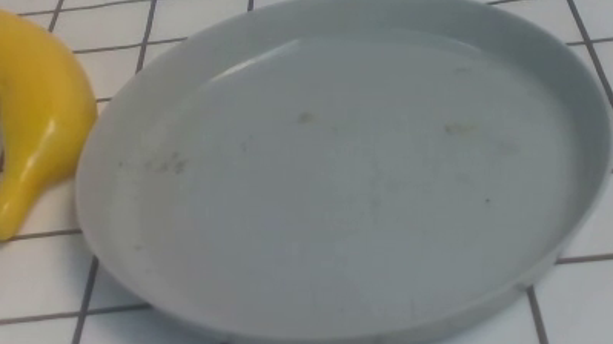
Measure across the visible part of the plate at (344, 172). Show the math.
True span: about 18.4 cm
Edges: (77, 207), (610, 140)
Span in the image = sqrt((610 - 77)^2 + (207 - 140)^2) = 537 px
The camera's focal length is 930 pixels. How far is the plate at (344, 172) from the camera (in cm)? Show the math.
Depth = focal length * true span / span in the image = 930 * 18.4 / 537 = 31.9 cm
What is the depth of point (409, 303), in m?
0.293
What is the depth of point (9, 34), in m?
0.379
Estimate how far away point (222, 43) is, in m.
0.390
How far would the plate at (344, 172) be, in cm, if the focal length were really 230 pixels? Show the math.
Depth = focal length * true span / span in the image = 230 * 18.4 / 537 = 7.9 cm
